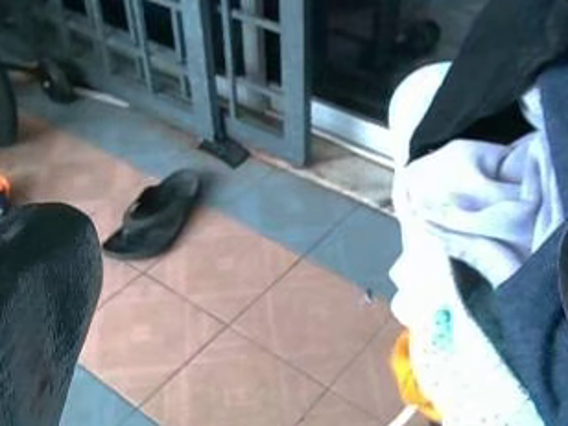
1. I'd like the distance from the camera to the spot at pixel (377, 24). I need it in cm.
Depth: 119.3 centimetres.
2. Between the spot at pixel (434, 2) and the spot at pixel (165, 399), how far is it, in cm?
Close to 70.0 centimetres.
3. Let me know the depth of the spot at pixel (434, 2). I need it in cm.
Roughly 112.3 centimetres from the viewpoint.
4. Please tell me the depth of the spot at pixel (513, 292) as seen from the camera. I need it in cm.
Roughly 25.2 centimetres.
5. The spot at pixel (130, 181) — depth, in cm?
128.9 centimetres, roughly.
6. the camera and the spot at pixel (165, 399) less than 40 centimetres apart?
no
